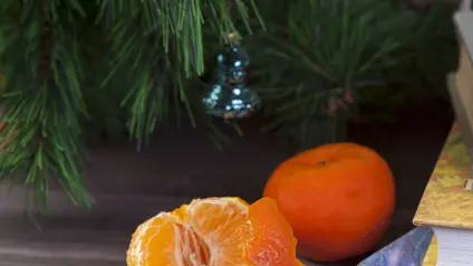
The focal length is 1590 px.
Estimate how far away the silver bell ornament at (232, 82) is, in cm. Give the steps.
Edges: (237, 36), (209, 115)
Real size ≈ 4.2 cm
Size in pixels = √((237 - 209)² + (115 - 36)²) = 84 px
Distance = focal length × real size / size in pixels = 1590 × 4.2 / 84 = 79.5 cm
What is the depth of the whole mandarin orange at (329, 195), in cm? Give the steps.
Edges: (263, 195), (395, 195)
Real size ≈ 6.5 cm
Size in pixels = 395 - 263 = 132 px
Distance = focal length × real size / size in pixels = 1590 × 6.5 / 132 = 78.3 cm
